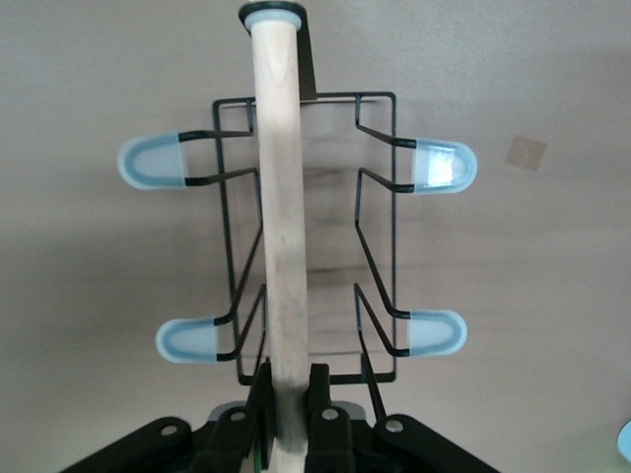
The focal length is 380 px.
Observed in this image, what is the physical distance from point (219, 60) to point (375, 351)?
0.969 ft

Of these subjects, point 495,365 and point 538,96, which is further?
point 495,365

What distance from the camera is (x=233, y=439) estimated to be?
10.4 cm

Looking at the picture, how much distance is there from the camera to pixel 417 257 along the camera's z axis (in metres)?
0.348

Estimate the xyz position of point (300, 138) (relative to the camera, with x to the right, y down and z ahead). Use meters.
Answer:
(-0.006, -0.032, 0.119)

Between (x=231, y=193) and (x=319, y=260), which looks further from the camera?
(x=319, y=260)

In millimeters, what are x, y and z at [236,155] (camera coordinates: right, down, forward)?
(-68, -71, 315)

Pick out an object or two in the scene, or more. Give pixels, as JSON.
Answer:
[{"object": "black cup holder", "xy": [311, 236]}]

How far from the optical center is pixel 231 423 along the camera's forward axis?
0.114 m

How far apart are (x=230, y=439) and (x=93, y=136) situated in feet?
0.961

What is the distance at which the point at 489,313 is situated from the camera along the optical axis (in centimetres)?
37.0

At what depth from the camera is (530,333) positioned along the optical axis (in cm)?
37.8

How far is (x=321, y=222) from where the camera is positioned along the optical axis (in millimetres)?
335

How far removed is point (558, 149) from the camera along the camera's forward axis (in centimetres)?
31.8

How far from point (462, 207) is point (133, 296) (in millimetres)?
311

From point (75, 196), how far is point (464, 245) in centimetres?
34.4

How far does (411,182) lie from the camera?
12.76 inches

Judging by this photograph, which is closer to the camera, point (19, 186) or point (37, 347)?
point (19, 186)
